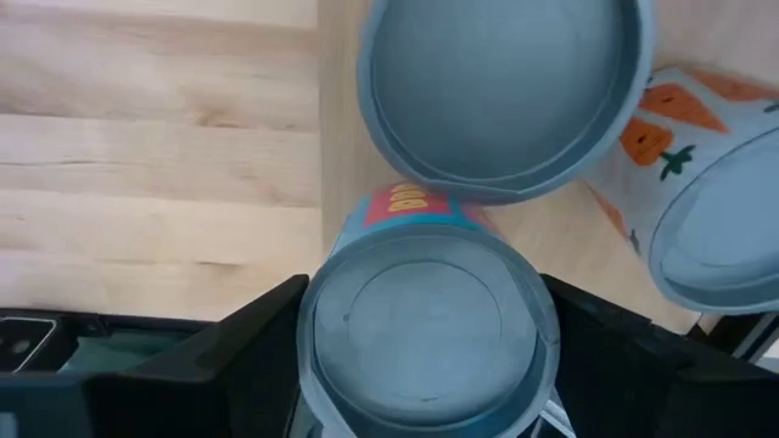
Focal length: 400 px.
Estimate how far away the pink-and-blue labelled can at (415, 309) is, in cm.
9.1
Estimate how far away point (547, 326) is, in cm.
8.9
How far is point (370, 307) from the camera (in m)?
0.093
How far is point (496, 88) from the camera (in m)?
0.086
